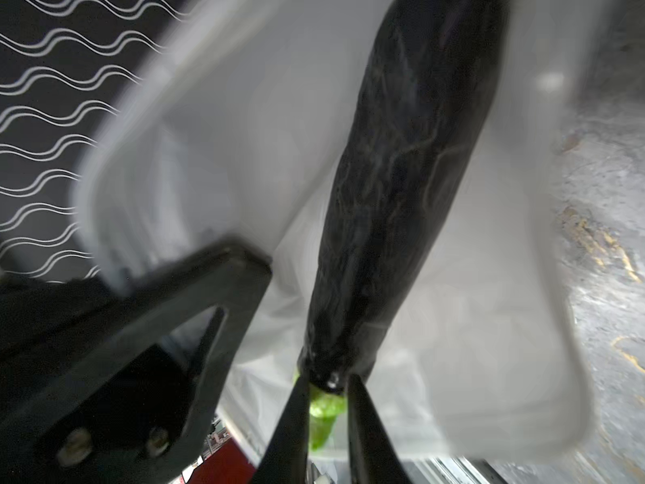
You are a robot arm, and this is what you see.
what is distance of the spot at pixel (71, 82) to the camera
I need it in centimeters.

Looks like 38.9 cm.

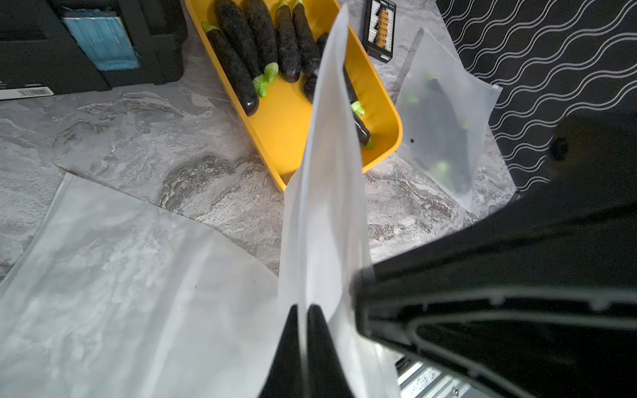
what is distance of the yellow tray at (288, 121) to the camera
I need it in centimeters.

Looks like 41.5 cm.

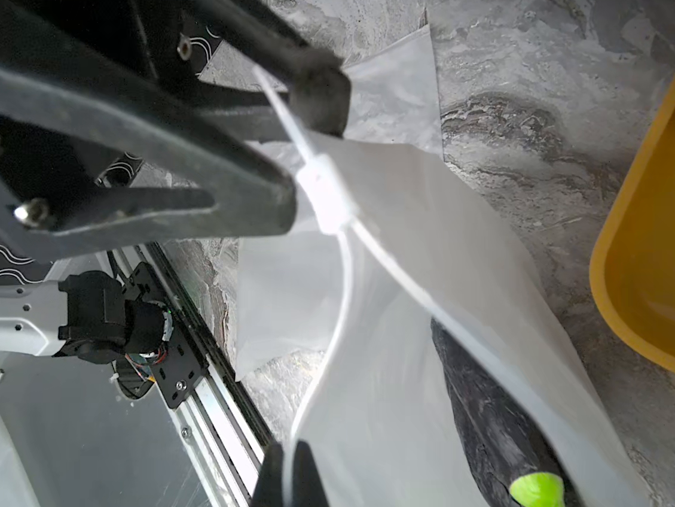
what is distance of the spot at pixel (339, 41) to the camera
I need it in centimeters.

Looks like 49.3 cm.

